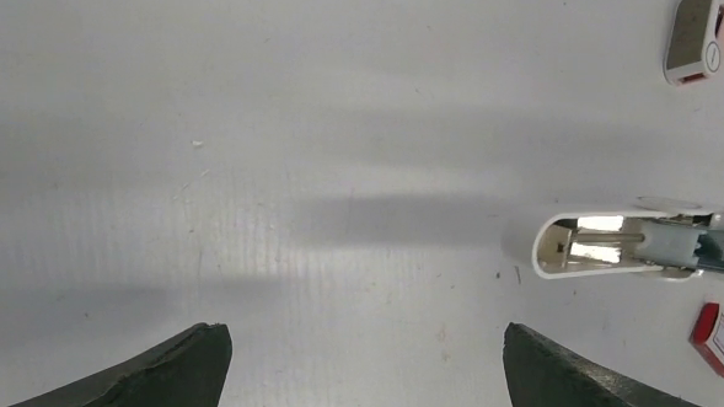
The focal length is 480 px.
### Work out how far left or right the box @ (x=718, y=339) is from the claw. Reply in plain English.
To be in line with the box, the fingertips should slide 11.7 inches right.

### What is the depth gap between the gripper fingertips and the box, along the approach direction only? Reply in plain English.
The approach depth from the fingertips to the box is about 5.3 inches.

